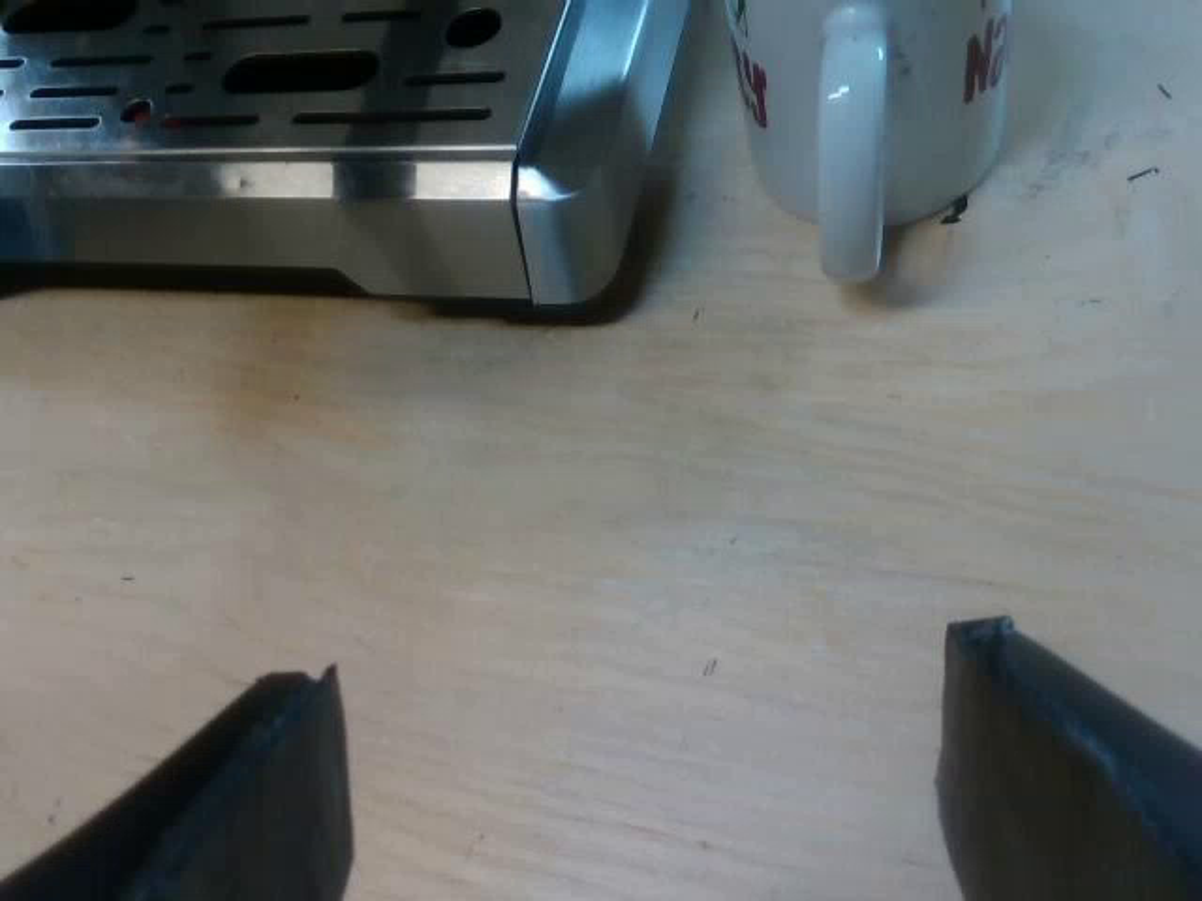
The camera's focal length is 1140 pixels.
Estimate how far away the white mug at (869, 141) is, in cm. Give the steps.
Real size ≈ 7.7 cm
Endpoints: (752, 141), (1001, 141)
Size in the image = 1001 − 752 = 249 px
Distance from the camera = focal length × real size ÷ size in the image = 1140 × 7.7 ÷ 249 = 35.3 cm
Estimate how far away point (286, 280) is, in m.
0.406
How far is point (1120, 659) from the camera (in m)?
0.278
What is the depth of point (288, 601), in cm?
33.7
